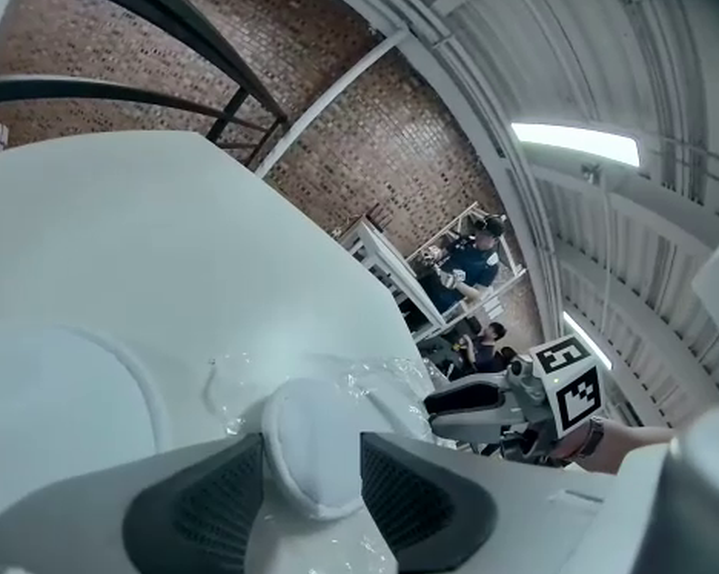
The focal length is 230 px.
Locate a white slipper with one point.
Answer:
(306, 471)

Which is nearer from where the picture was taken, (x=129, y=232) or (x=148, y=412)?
(x=148, y=412)

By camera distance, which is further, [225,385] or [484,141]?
[484,141]

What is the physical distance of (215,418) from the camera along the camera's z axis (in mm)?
88

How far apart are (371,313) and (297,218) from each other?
0.232 m

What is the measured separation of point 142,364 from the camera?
75 mm

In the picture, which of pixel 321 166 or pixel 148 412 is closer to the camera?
pixel 148 412

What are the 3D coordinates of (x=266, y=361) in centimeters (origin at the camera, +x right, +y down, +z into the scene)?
(-6.3, 5.1, 14.4)

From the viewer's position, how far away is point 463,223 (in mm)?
3023

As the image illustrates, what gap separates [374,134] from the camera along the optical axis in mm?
2363

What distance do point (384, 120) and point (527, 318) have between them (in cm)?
432.2

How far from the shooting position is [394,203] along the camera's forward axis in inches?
110.23

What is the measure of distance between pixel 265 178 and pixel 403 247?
1895 millimetres

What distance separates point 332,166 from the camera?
2466 mm

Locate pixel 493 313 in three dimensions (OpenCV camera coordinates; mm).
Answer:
(2443, 426, 4039)

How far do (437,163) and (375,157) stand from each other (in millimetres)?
733

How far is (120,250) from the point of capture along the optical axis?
0.100 metres

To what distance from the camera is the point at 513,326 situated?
4.317 meters
